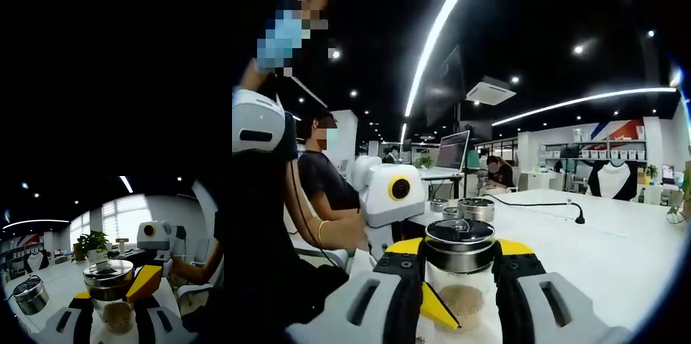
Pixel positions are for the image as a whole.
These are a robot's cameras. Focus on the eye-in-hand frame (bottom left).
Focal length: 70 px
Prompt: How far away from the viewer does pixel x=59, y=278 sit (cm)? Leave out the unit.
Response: 34.4

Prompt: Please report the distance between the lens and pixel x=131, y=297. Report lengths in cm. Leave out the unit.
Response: 4.8

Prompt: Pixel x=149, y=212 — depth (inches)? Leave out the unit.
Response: 68.7

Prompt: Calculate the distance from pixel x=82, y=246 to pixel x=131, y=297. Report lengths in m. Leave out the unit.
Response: 0.912

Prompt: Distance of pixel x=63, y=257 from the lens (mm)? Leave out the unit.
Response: 2763

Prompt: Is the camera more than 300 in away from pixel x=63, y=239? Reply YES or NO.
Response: NO

